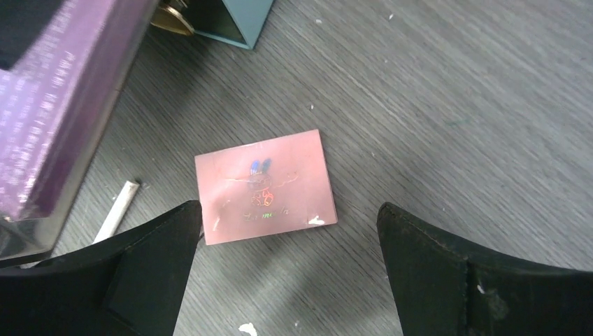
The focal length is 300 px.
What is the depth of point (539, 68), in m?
0.16
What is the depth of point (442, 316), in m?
0.09
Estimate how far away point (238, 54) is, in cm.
18.9
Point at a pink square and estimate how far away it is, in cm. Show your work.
Pixel: (264, 188)
Edges: (254, 143), (271, 233)
Size in the image = √((271 - 254)² + (233 - 143)²) = 92 px
True size ≈ 5.0 cm
Depth = focal length × true size / size in the image = 300 × 5.0 / 92 = 16.3 cm
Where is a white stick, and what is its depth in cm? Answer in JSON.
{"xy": [126, 195], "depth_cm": 18.5}
